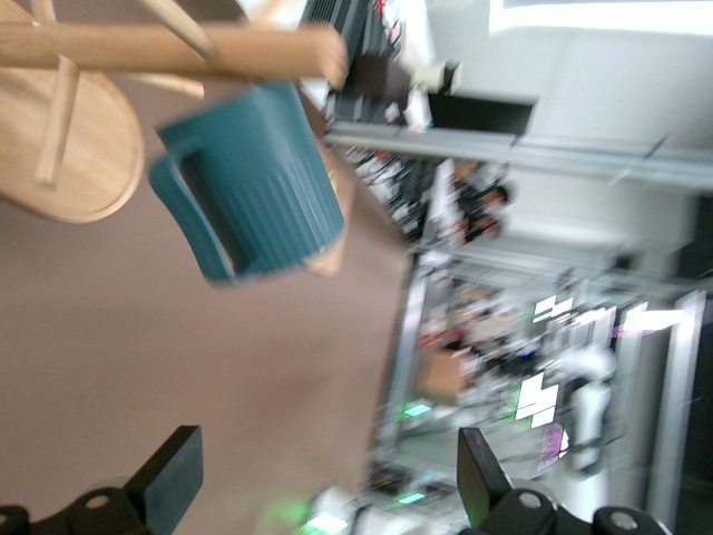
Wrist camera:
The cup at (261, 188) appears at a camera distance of 21.1 centimetres.
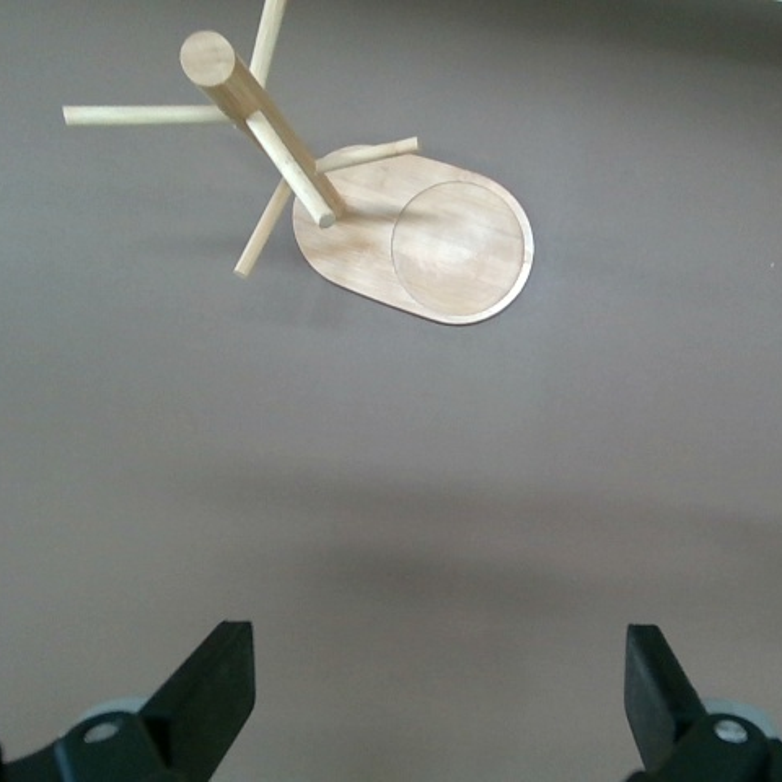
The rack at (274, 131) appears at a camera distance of 31.9 centimetres.
